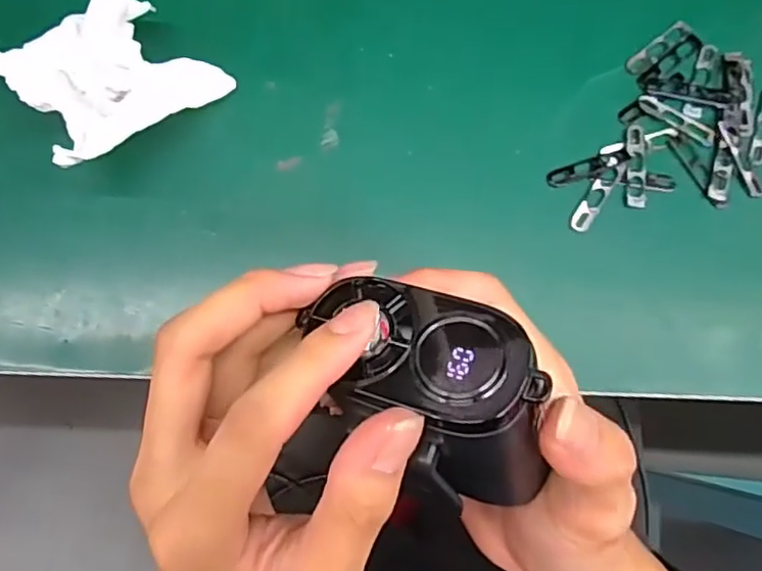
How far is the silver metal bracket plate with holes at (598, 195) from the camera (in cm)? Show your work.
Opposite edges: (616, 165), (574, 230)
Real size: about 4.0 cm
Apparent size = sqrt((616 - 574)^2 + (230 - 165)^2) = 77 px
Focal length: about 620 px
Depth = focal length * real size / apparent size = 620 * 4.0 / 77 = 32.2 cm
